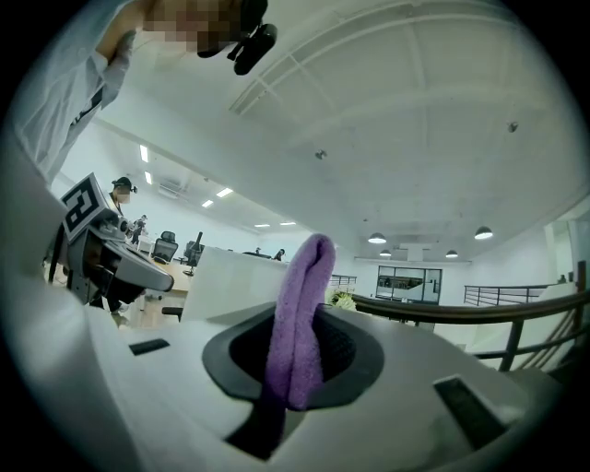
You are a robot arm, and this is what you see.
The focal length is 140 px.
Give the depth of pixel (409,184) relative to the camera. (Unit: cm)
263.2 centimetres
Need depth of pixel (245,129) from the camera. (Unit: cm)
197.0 centimetres
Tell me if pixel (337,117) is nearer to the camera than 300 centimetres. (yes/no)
yes
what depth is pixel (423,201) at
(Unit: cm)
287.1 centimetres
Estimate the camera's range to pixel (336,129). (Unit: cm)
202.8 centimetres
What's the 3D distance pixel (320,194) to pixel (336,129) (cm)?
168.9 centimetres
